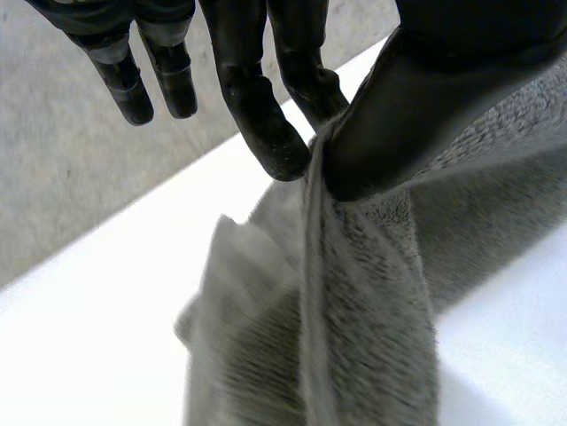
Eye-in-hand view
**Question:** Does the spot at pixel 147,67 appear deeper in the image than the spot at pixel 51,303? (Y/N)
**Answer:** Y.

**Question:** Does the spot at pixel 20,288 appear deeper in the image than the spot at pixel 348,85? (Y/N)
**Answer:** N.

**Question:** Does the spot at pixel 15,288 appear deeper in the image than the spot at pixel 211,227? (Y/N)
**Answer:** Y.

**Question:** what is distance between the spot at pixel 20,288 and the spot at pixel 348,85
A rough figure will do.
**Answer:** The spot at pixel 348,85 lies at a distance from the spot at pixel 20,288 of about 26 inches.

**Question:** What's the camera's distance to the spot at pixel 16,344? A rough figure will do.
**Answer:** Relative to the camera, the spot at pixel 16,344 sits at a depth of 15 inches.

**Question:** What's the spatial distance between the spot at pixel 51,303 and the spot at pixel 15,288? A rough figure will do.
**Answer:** The spot at pixel 51,303 and the spot at pixel 15,288 sit about 7 inches from each other.

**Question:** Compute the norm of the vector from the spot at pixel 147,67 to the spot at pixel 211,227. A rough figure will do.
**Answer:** The spot at pixel 211,227 lies at a distance from the spot at pixel 147,67 of about 14 inches.

